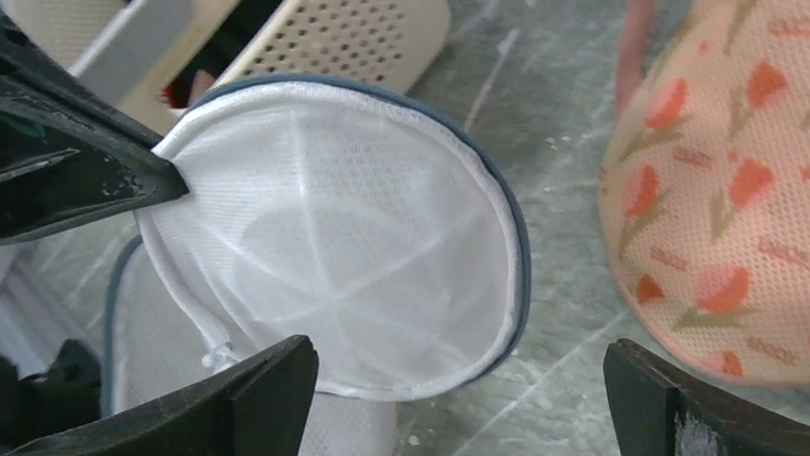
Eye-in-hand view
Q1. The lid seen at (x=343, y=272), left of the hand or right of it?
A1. left

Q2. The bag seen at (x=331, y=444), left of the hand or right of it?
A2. left

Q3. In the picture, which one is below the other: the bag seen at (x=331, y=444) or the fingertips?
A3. the bag seen at (x=331, y=444)

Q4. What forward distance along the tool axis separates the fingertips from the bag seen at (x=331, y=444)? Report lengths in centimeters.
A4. 4.5

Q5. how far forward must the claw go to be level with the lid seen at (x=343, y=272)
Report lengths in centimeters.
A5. 5.2

